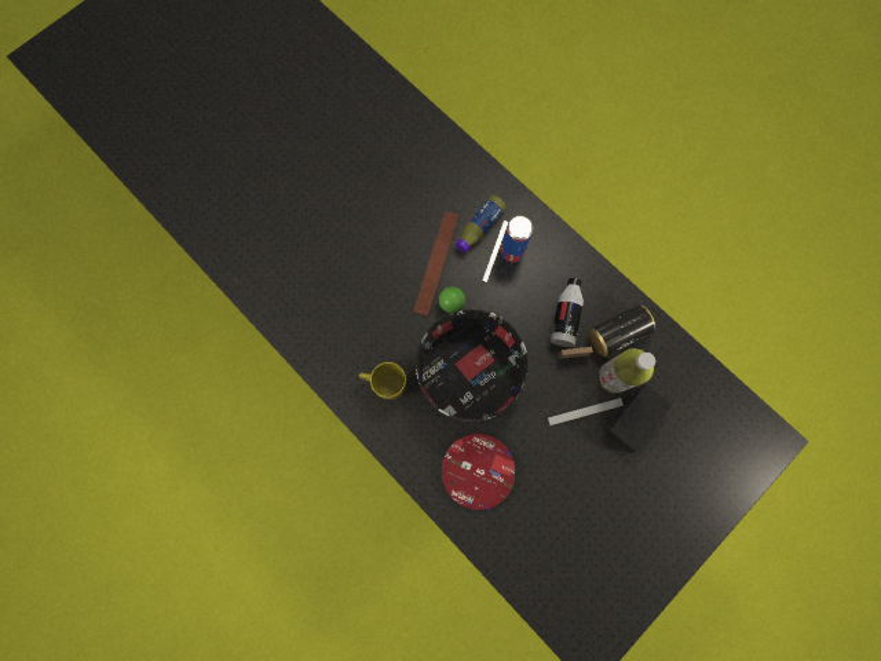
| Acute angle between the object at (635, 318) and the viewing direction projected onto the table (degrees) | 65 deg |
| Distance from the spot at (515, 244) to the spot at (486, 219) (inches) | 4.6 in |
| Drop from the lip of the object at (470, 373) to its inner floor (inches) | 3.8 in |
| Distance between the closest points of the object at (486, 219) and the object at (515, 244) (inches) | 1.7 in |
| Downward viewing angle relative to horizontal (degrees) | 77 deg |
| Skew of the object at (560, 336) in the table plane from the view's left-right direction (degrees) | 76 deg |
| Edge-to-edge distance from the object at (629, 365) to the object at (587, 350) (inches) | 1.4 in |
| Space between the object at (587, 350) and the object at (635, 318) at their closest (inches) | 0.6 in |
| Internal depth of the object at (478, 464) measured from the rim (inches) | 0.3 in |
